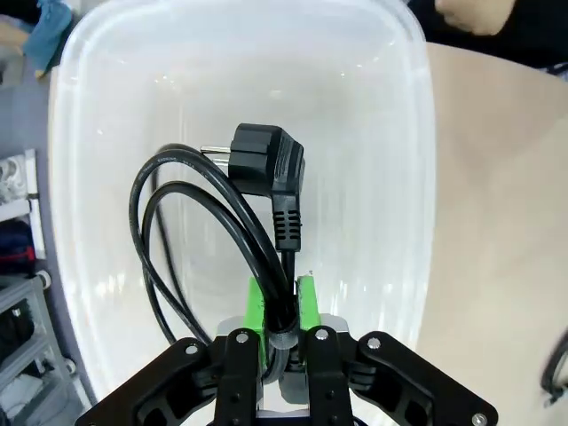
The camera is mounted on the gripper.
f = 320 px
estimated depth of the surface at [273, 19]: 17 centimetres
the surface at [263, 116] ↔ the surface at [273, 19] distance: 9 centimetres
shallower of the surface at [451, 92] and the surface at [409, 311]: the surface at [409, 311]
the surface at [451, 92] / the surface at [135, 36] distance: 27 centimetres
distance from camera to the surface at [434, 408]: 7 centimetres
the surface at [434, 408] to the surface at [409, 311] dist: 11 centimetres
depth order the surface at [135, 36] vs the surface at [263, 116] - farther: the surface at [263, 116]
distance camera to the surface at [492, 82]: 25 centimetres
